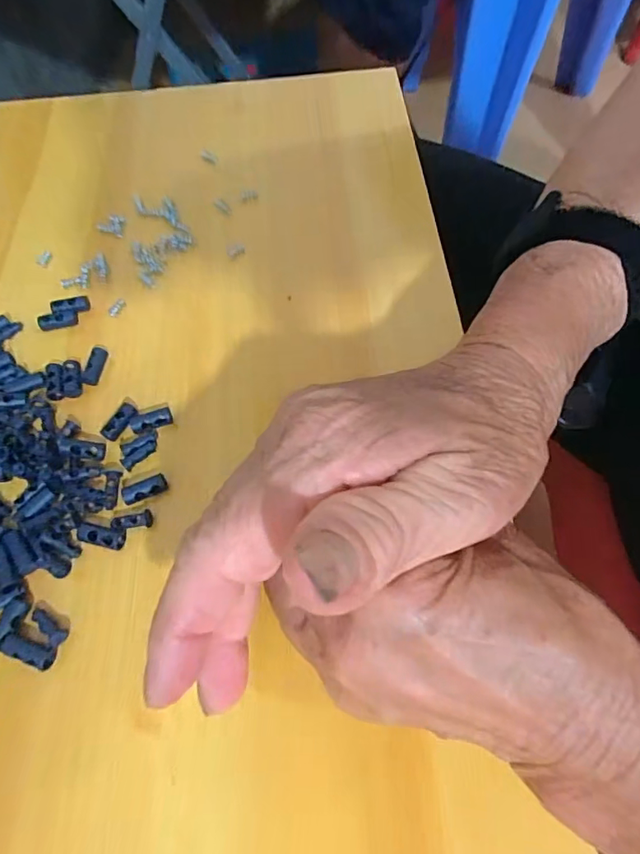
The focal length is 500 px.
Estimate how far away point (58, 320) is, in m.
0.256
